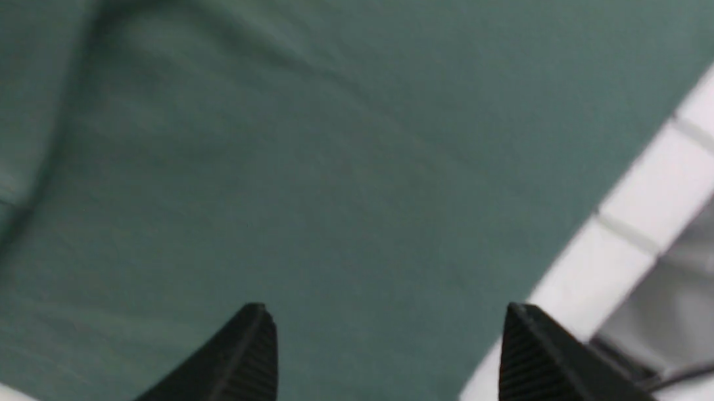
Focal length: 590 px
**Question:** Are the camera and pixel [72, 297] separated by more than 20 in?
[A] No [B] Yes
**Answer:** [A]

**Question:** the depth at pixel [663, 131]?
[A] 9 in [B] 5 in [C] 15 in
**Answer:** [A]

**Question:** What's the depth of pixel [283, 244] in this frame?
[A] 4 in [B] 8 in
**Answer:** [B]

